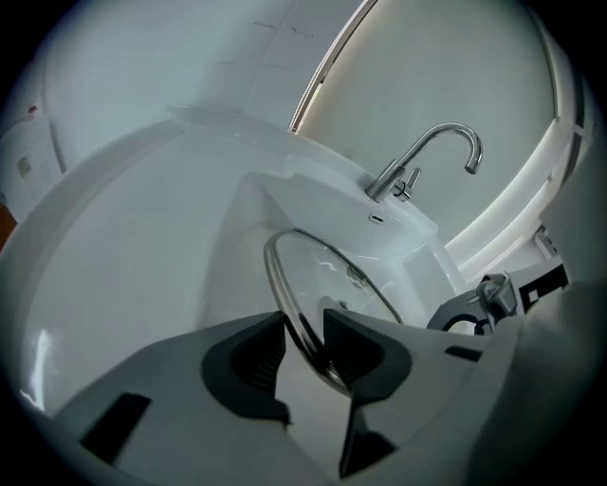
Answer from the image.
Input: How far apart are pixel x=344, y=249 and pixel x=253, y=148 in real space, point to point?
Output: 31.3 cm
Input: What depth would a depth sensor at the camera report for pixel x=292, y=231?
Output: 28.9 cm
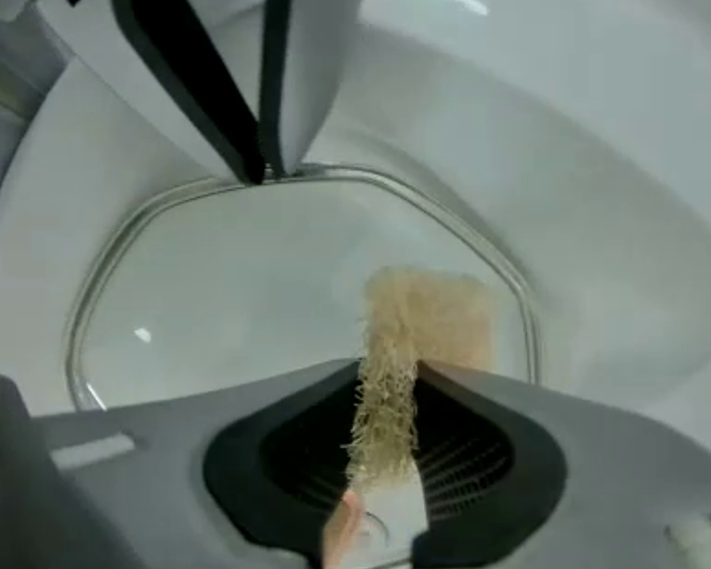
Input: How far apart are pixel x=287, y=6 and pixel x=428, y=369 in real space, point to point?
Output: 12.7 cm
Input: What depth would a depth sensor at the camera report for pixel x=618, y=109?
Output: 7.1 cm
